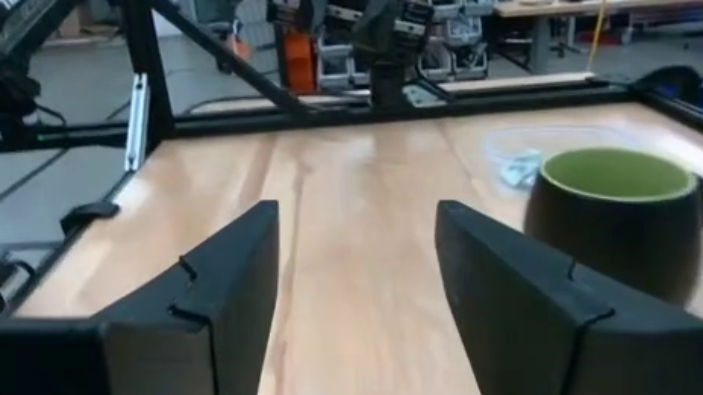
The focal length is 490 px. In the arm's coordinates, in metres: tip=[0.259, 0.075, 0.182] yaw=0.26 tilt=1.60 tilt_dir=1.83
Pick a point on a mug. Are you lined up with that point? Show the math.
Mug: pixel (620, 206)
Where the gripper would land, going straight down: below the picture
Error right in the picture ≈ 0.154 m
Error up in the picture ≈ 0.151 m
Picture right, in the arm's axes = (cos(yaw), sin(yaw)) = (cos(0.26), sin(0.26)) = (0.966, 0.257)
Picture up, in the arm's axes = (-sin(yaw), cos(yaw)) = (-0.257, 0.966)
Move = error right · picture right + error up · picture up = 0.154 · (0.966, 0.257) + 0.151 · (-0.257, 0.966) = (0.110, 0.185) m
New position = tip + move = (0.259, 0.075) + (0.110, 0.185) = (0.369, 0.260) m
Distance to move = √(0.110² + 0.185²) = 0.215 m
Lined up (within 0.02 m)? 0.215 ≥ 0.02, so no
